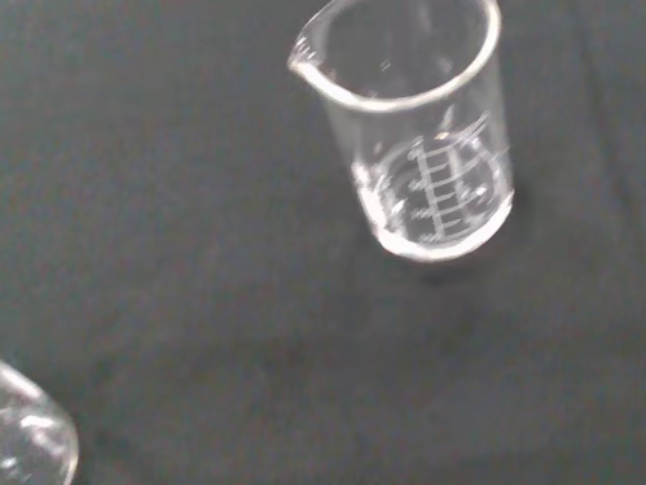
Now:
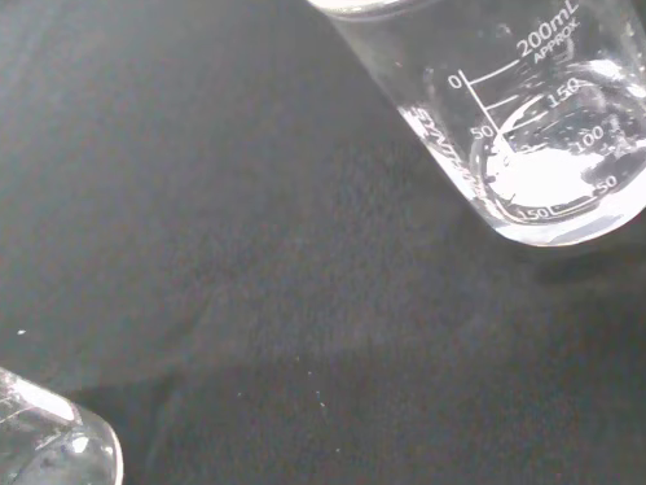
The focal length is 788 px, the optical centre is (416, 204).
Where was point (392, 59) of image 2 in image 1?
[371, 137]
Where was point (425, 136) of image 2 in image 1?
[366, 183]
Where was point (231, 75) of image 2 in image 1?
[116, 98]
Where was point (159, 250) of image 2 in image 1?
[69, 251]
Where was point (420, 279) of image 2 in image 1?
[330, 281]
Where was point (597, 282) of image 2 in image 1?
[463, 285]
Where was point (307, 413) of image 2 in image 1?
[248, 380]
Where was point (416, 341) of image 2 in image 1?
[333, 326]
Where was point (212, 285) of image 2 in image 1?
[135, 283]
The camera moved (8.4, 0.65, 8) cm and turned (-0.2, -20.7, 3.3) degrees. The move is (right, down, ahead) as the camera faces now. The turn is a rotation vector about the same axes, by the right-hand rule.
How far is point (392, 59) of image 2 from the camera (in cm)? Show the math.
In image 1: (371, 137)
Lens distortion: small
Without the rotation = (371, 137) rotated by (0.2, 20.7, -3.3) degrees = (659, 125)
Disparity in x = 659 - 392 = 267 px
Pixels from centre = 659 - 416 = 243 px
Depth = (focal length × move right - pixels from centre × move ahead) / disparity = (788 × 8.4 - 243 × 8) / 267 = (6619.2 - 1944) / 267 = 4675.2 / 267 = 17.5 cm
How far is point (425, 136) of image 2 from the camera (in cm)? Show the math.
In image 1: (366, 183)
Lens distortion: small
Without the rotation = (366, 183) rotated by (0.2, 20.7, -3.3) degrees = (657, 174)
Disparity in x = 657 - 425 = 232 px
Pixels from centre = 657 - 416 = 241 px
Depth = (focal length × move right - pixels from centre × move ahead) / disparity = (788 × 8.4 - 241 × 8) / 232 = (6619.2 - 1928) / 232 = 4691.2 / 232 = 20.2 cm
